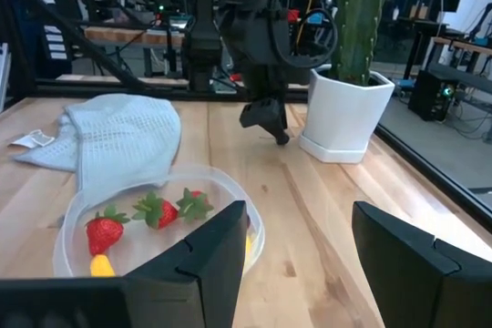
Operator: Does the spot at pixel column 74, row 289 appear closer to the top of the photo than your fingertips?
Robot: no
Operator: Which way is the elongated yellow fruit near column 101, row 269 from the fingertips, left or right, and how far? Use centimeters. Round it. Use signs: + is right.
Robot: -16
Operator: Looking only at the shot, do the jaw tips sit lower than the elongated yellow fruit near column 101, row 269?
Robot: no
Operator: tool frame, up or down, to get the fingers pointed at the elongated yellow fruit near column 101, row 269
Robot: down
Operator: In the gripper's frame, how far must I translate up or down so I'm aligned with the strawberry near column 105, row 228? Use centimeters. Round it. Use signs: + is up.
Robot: -10
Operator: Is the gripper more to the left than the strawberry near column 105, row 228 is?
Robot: no
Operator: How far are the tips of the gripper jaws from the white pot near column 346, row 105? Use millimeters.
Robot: 349
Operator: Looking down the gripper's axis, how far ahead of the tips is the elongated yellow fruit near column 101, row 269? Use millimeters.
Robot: 101
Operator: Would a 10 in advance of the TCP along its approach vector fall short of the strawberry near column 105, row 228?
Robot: no
